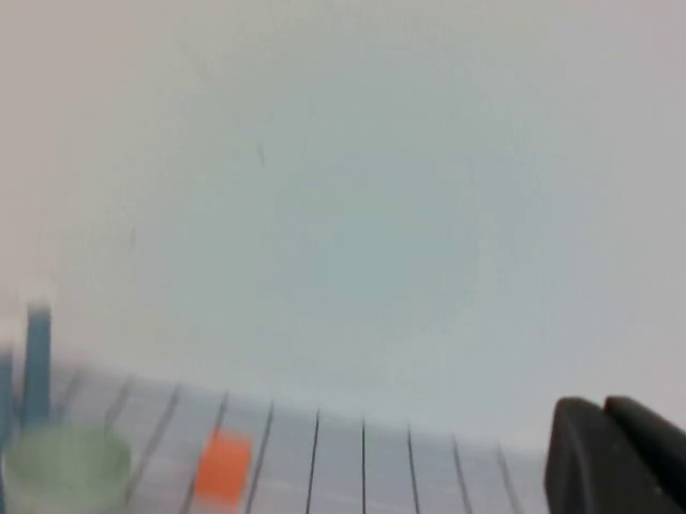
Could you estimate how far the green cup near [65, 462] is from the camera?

45.5 cm

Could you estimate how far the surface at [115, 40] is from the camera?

53.0 cm

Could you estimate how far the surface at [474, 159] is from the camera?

55.1 cm

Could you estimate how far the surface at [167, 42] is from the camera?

52.8 cm

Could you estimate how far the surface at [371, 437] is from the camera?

63.7 cm

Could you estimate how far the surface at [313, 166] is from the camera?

56.3 cm

